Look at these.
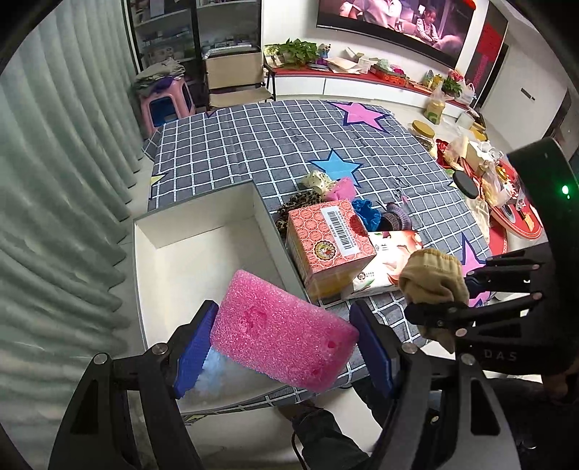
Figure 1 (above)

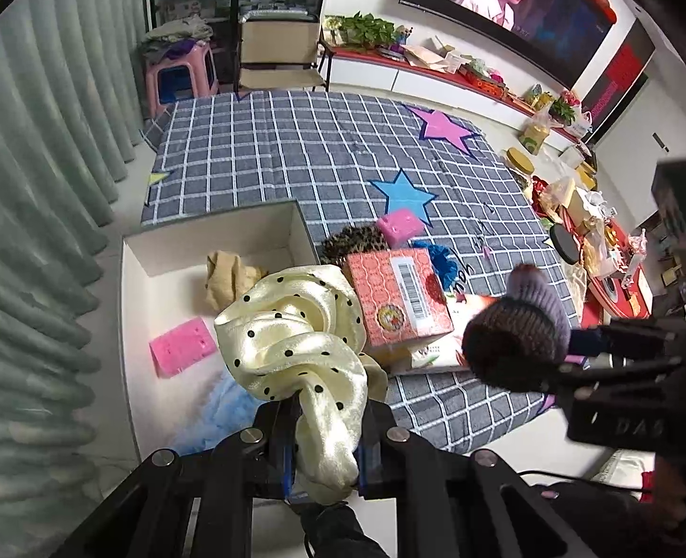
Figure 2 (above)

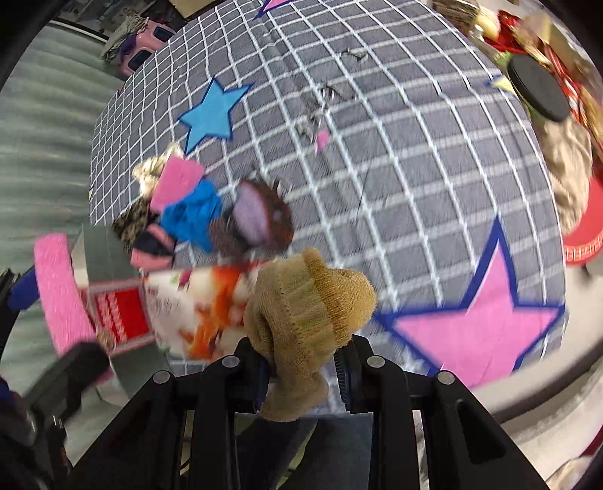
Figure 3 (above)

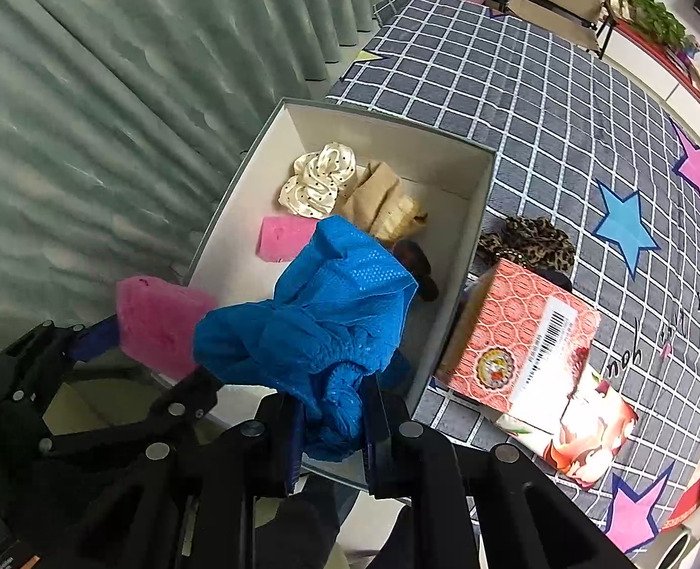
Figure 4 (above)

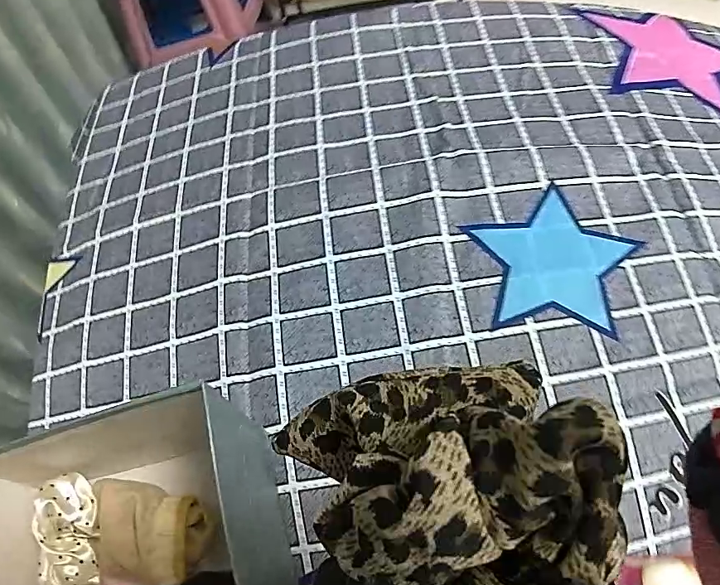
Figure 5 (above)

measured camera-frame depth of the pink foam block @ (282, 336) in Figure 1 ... 9.6 cm.
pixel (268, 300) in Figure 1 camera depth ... 10.1 cm.
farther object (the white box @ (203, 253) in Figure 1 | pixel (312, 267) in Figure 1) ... The white box @ (203, 253) in Figure 1.
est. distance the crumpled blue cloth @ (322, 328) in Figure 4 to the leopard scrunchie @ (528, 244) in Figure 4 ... 23.1 cm.
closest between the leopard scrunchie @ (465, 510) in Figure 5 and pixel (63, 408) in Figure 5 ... The leopard scrunchie @ (465, 510) in Figure 5.
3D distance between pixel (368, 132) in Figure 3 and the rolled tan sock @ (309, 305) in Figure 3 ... 18.9 cm.
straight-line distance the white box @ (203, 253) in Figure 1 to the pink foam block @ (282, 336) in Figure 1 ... 30.2 cm.
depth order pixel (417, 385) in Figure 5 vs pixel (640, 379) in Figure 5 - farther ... Pixel (640, 379) in Figure 5.
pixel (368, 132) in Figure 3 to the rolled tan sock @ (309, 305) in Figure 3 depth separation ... 11.5 cm.
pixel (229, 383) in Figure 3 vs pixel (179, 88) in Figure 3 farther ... Pixel (179, 88) in Figure 3.
